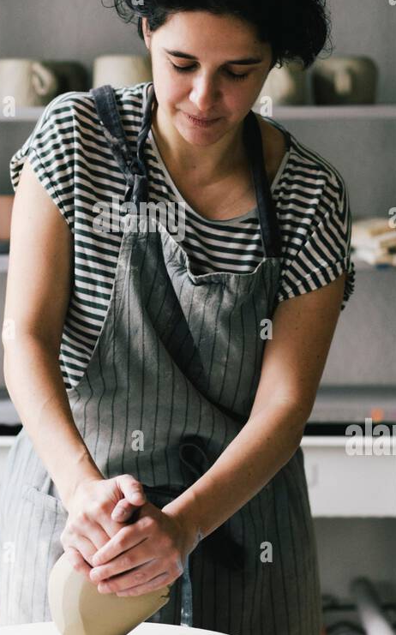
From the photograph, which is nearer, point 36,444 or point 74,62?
point 36,444

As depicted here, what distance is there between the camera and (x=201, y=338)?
1525 mm

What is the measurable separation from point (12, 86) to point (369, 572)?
1465 mm

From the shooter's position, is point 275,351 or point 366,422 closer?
point 275,351

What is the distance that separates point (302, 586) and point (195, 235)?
0.47 m

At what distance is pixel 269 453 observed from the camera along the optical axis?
1.38 m

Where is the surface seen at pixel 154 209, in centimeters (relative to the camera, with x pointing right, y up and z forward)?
(-5, 13, 149)

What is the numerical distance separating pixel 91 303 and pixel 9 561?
0.33 meters

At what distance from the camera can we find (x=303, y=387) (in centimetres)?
145

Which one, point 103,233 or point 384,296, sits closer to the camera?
point 103,233

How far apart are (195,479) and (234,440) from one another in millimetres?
131

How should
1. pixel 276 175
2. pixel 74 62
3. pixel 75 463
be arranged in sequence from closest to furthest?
pixel 75 463 < pixel 276 175 < pixel 74 62

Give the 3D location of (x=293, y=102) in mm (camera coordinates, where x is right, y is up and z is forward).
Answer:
(213, 478, 2689)

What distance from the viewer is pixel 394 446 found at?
107 inches

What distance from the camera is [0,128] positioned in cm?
290

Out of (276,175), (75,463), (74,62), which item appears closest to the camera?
(75,463)

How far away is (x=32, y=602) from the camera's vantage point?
1464 mm

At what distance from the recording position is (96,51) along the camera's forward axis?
2895mm

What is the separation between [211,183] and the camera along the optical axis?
5.02 ft

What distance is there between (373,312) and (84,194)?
1.65 meters

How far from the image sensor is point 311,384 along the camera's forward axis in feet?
4.81

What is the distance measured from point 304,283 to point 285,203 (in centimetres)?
11

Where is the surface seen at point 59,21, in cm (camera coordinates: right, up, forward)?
(-33, 71, 288)
